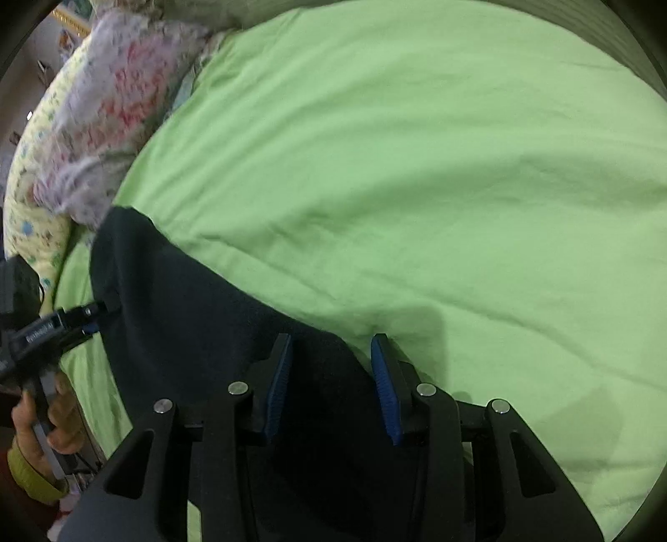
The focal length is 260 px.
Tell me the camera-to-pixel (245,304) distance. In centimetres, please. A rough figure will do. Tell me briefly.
The distance from the camera to pixel (245,304) is 14cm.
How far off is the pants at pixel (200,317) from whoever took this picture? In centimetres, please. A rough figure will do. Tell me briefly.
The depth of the pants at pixel (200,317) is 14cm.
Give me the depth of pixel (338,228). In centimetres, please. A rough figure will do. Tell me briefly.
The distance from the camera to pixel (338,228) is 13cm.
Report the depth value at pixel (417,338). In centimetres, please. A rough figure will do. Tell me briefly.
The estimated depth of pixel (417,338) from the camera is 11cm.
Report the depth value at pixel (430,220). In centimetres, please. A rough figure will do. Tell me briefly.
The camera sees pixel (430,220) at a depth of 11cm.
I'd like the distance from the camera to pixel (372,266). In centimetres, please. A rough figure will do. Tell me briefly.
Pixel (372,266) has a depth from the camera of 12cm.
